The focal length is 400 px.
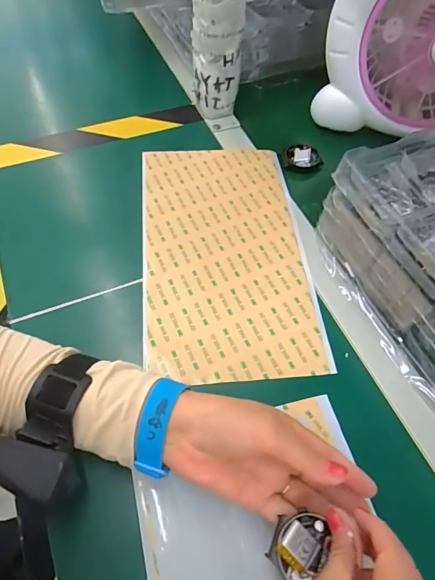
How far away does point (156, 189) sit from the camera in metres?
0.46

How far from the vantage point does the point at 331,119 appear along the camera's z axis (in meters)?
0.54

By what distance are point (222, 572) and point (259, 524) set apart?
0.140 ft

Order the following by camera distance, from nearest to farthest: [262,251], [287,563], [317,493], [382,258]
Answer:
1. [287,563]
2. [317,493]
3. [382,258]
4. [262,251]

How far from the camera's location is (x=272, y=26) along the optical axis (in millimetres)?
531

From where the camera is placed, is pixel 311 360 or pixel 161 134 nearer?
pixel 311 360

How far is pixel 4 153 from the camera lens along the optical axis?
47.9 centimetres

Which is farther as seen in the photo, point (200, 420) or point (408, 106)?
point (408, 106)

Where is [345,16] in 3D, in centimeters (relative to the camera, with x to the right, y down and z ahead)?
(14.2, -30.4, 44.4)

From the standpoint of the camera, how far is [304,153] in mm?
508

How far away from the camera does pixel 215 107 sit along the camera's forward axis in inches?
20.49

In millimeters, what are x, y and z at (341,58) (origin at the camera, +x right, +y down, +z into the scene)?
(148, -276, 476)

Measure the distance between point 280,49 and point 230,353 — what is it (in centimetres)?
44.3

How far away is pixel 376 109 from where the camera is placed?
513mm

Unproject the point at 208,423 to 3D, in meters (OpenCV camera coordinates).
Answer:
(-0.006, 0.084, 0.251)

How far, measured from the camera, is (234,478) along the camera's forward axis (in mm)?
262

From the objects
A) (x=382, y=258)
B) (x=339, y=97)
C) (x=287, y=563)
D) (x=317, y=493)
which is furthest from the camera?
(x=339, y=97)

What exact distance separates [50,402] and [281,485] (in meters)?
0.17

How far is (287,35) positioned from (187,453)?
547mm

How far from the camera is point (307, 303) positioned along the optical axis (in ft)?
1.28

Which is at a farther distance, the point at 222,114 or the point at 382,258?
the point at 222,114

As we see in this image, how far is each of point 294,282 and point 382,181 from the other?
0.12 meters

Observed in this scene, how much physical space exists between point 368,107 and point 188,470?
1.575 ft
